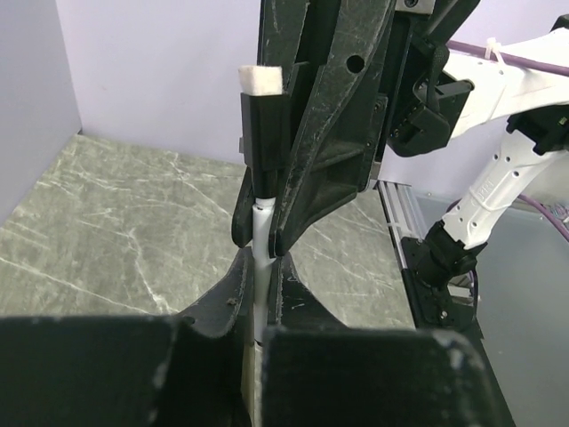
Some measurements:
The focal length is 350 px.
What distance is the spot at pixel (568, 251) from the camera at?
863 mm
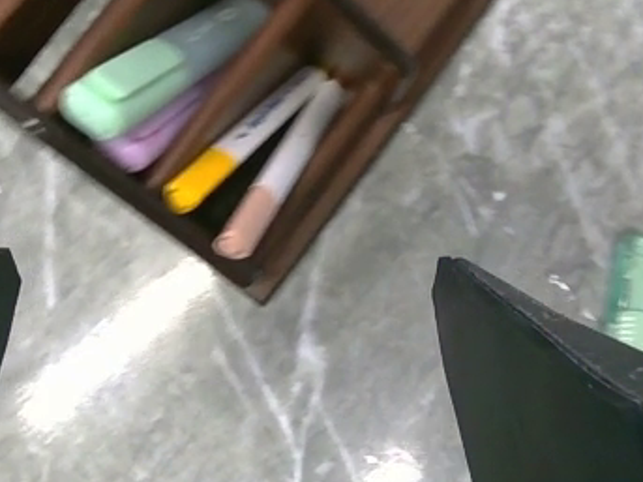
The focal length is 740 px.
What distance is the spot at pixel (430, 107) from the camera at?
374 mm
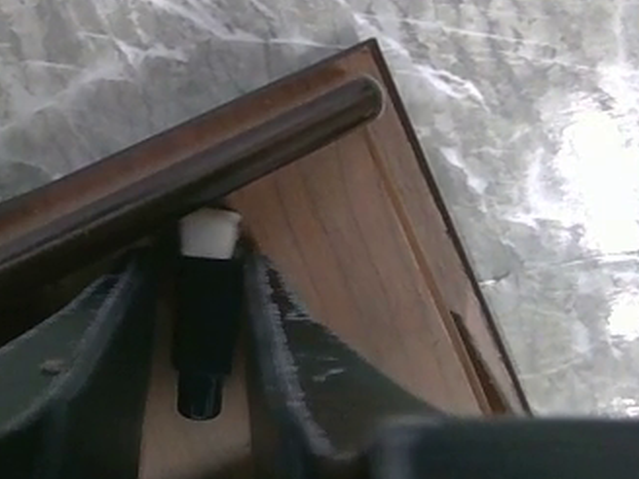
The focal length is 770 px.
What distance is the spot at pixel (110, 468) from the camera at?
92 mm
